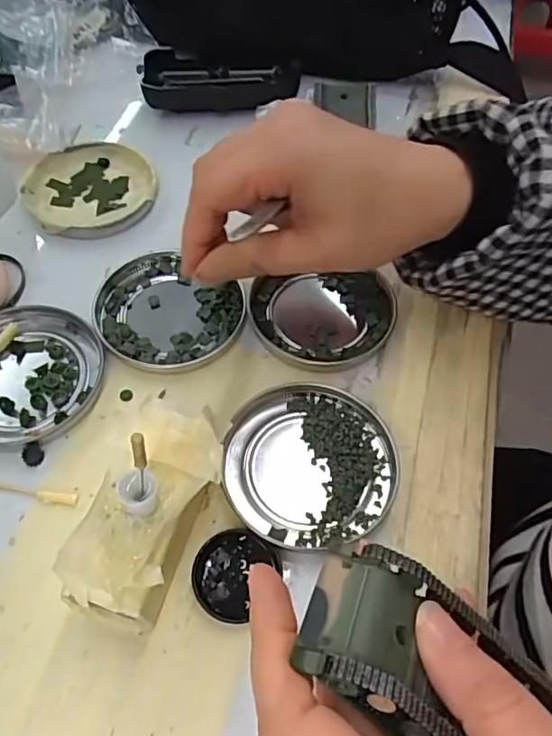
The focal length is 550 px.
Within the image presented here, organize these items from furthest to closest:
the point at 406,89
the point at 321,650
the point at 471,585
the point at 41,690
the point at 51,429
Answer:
the point at 406,89, the point at 51,429, the point at 471,585, the point at 41,690, the point at 321,650

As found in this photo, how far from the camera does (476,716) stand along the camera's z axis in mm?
143

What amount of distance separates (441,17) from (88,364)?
0.369m

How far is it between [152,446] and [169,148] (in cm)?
24.8

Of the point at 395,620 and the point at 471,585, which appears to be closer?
the point at 395,620

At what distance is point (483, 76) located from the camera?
426 millimetres

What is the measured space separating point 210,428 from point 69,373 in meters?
0.093

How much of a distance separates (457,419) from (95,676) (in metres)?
0.193

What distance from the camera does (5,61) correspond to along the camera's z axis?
15.04 inches

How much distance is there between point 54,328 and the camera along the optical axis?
11.56 inches

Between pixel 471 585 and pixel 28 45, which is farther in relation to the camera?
pixel 28 45

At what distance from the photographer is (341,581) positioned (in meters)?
0.168

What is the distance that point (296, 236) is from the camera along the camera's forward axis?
0.241 metres

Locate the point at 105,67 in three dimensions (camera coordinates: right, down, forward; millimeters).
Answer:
(-129, -227, 414)

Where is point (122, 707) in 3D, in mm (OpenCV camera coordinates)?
(-57, 125, 203)

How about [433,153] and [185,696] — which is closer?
[185,696]

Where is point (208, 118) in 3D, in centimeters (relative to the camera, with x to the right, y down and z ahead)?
(-4.8, -17.8, 39.2)

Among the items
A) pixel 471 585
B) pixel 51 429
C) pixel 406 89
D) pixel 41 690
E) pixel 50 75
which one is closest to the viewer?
pixel 41 690

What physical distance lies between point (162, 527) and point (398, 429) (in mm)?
123

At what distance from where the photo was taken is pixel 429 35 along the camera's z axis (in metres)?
0.422

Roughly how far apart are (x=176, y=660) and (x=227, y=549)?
0.147 feet

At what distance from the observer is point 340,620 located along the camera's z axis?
0.517 feet

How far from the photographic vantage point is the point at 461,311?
0.303 meters
